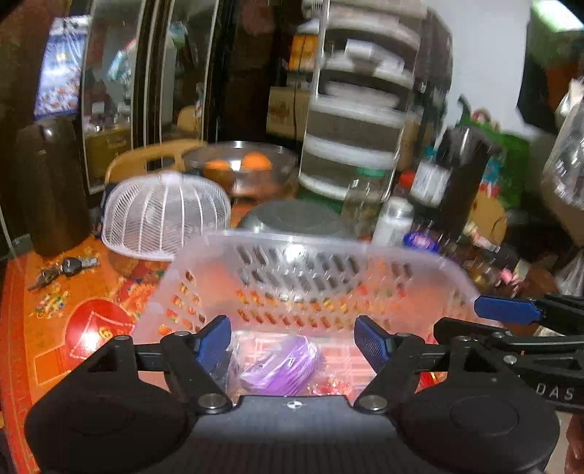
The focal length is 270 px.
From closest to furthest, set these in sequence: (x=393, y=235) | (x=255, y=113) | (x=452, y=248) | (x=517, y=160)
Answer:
(x=452, y=248)
(x=393, y=235)
(x=517, y=160)
(x=255, y=113)

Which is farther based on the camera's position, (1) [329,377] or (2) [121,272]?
(2) [121,272]

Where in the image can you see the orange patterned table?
(55, 328)

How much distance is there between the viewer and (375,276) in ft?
0.942

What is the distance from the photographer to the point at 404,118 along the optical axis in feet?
1.737

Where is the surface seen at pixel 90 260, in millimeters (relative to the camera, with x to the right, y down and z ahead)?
(-356, 3, 384)

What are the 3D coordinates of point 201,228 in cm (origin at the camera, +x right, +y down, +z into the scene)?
(-12.7, -4.2, 36.4)

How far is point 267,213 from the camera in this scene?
0.449 metres

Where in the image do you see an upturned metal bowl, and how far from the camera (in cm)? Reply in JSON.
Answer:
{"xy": [295, 216], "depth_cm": 45.0}

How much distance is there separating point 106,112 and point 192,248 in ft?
7.070

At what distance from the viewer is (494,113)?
2.765ft

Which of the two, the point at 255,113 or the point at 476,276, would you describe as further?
the point at 255,113

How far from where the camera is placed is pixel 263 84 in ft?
3.741

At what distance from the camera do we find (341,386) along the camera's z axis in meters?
0.261

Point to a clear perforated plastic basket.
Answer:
(303,252)

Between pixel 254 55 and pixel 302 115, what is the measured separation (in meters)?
0.389

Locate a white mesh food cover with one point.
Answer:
[164,215]

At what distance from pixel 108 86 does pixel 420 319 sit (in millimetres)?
2628

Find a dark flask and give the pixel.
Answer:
(47, 185)

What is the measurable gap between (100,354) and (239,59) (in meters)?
1.294

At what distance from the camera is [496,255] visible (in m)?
0.373

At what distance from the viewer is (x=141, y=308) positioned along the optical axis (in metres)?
0.327
